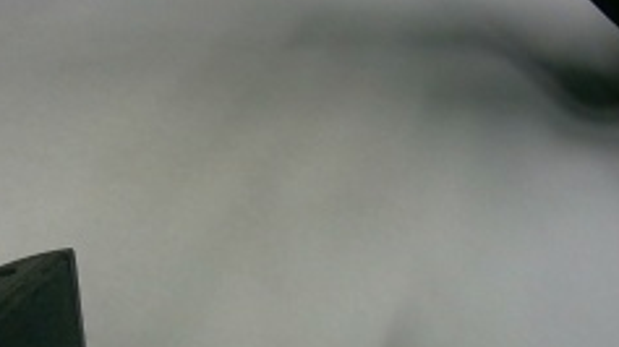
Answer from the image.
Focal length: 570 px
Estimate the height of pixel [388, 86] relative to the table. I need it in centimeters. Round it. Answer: 0 cm.
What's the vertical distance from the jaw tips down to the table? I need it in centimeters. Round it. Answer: 5 cm.
